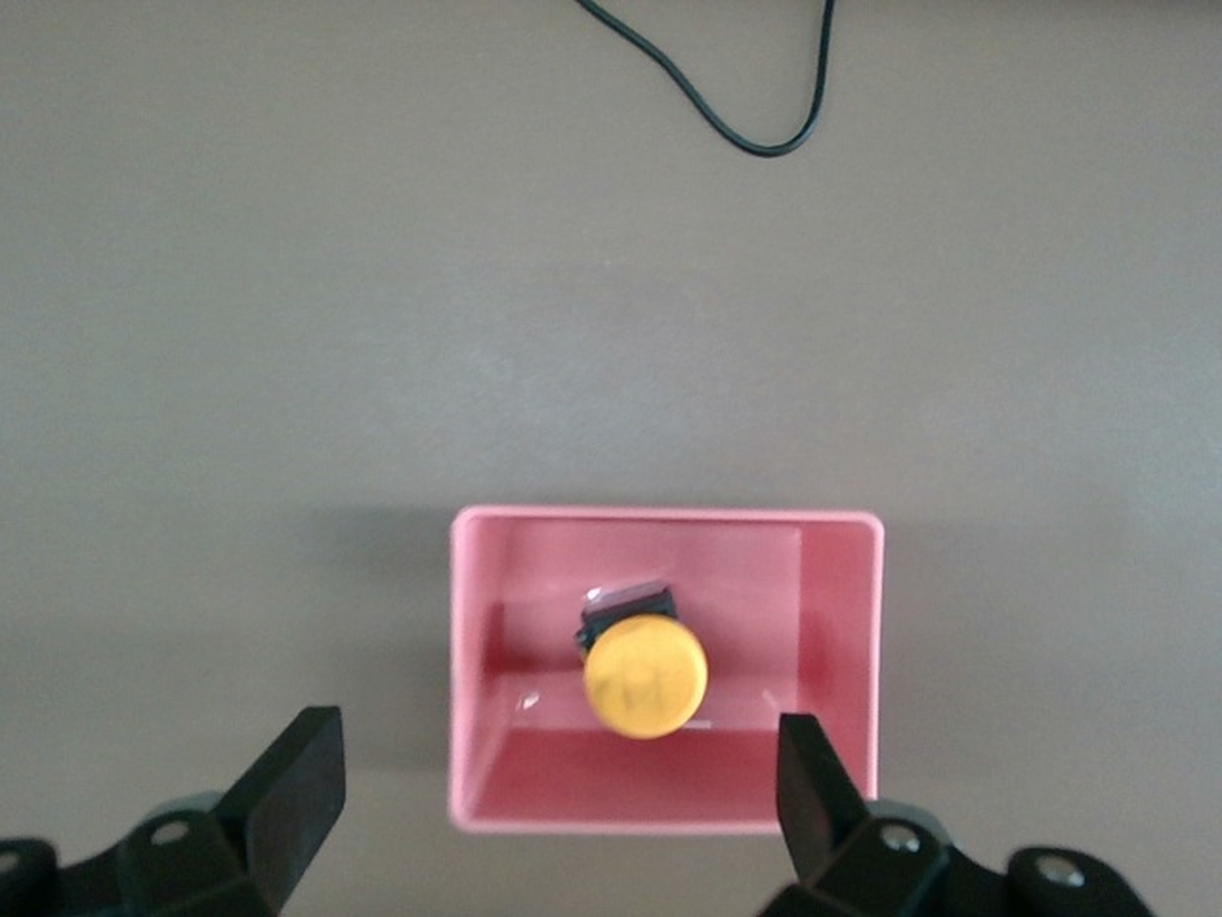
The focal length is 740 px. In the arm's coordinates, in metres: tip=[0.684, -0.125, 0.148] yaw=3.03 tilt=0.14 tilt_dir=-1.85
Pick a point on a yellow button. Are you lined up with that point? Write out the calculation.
Yellow button: pixel (646, 667)
Where the gripper would land: (577, 631)
Error right in the picture ≈ 0.023 m
Error up in the picture ≈ -0.005 m
Picture right, in the arm's axes = (cos(yaw), sin(yaw)) = (cos(3.03), sin(3.03)) = (-0.994, 0.111)
Picture up, in the arm's axes = (-sin(yaw), cos(yaw)) = (-0.111, -0.994)
Move = error right × picture right + error up × picture up = 0.023 × (-0.994, 0.111) + (-0.005) × (-0.111, -0.994) = (-0.022, 0.008) m
New position = tip + move = (0.684, -0.125) + (-0.022, 0.008) = (0.662, -0.117) m
Distance to move = √((-0.022)² + 0.008²) = 0.023 m
Lined up (within 0.02 m)? 0.023 ≥ 0.02, so no
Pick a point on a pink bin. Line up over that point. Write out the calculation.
Pink bin: pixel (778, 591)
Where the gripper would land: (577, 631)
Error right in the picture ≈ 0.086 m
Error up in the picture ≈ 0.007 m
Picture right, in the arm's axes = (cos(yaw), sin(yaw)) = (cos(3.03), sin(3.03)) = (-0.994, 0.111)
Picture up, in the arm's axes = (-sin(yaw), cos(yaw)) = (-0.111, -0.994)
Move = error right × picture right + error up × picture up = 0.086 × (-0.994, 0.111) + 0.007 × (-0.111, -0.994) = (-0.086, 0.003) m
New position = tip + move = (0.684, -0.125) + (-0.086, 0.003) = (0.598, -0.122) m
Distance to move = √((-0.086)² + 0.003²) = 0.086 m
Lined up before moving (within 0.02 m)? 0.086 ≥ 0.02, so no
